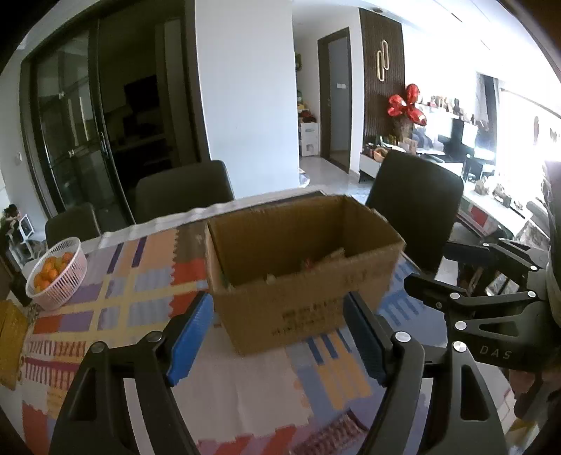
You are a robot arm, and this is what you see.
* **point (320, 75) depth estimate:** 264 centimetres
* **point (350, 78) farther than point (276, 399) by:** 177 centimetres
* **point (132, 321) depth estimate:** 32 centimetres
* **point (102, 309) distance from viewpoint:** 33 centimetres
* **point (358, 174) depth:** 253 centimetres
